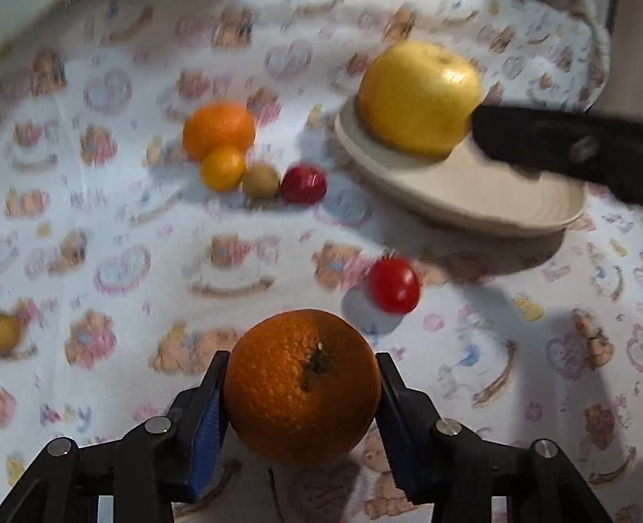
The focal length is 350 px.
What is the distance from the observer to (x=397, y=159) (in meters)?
0.233

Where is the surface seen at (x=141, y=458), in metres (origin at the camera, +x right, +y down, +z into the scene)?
(-0.038, 0.042, 0.058)

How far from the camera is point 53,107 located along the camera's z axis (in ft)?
0.557

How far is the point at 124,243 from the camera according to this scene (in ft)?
0.595

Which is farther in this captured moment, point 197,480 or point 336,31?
point 336,31

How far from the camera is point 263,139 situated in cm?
25.7

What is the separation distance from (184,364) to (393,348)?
9.0cm

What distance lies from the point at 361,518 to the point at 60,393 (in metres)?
0.140

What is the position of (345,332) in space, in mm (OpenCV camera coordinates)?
(7, 21, 99)

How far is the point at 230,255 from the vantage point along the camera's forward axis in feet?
0.580

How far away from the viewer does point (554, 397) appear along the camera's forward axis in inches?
4.92

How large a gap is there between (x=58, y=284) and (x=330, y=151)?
20.6cm

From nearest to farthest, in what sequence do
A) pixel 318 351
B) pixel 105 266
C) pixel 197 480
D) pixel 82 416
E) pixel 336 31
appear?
pixel 197 480
pixel 318 351
pixel 82 416
pixel 105 266
pixel 336 31

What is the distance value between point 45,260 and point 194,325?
126mm

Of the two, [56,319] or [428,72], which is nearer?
[56,319]

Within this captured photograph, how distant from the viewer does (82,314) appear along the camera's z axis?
5.78 inches

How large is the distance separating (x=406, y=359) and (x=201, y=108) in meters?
0.217

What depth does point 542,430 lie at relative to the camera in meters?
0.115

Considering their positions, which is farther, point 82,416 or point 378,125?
point 378,125

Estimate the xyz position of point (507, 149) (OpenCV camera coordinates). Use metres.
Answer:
(0.053, -0.031, 0.083)

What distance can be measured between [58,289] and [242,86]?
0.187 m

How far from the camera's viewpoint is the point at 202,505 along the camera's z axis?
0.096m

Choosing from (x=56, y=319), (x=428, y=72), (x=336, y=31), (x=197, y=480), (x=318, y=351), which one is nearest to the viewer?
(x=197, y=480)
